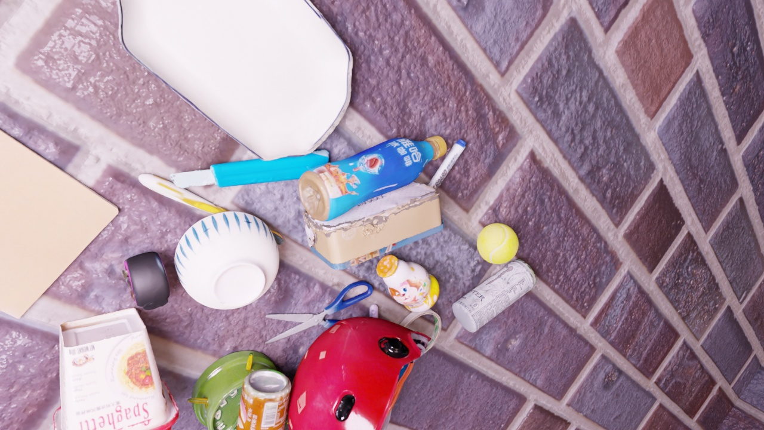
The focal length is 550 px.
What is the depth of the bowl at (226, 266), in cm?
61.9
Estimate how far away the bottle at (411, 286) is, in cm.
79.8
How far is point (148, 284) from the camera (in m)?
0.565
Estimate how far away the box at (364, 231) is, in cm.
70.8
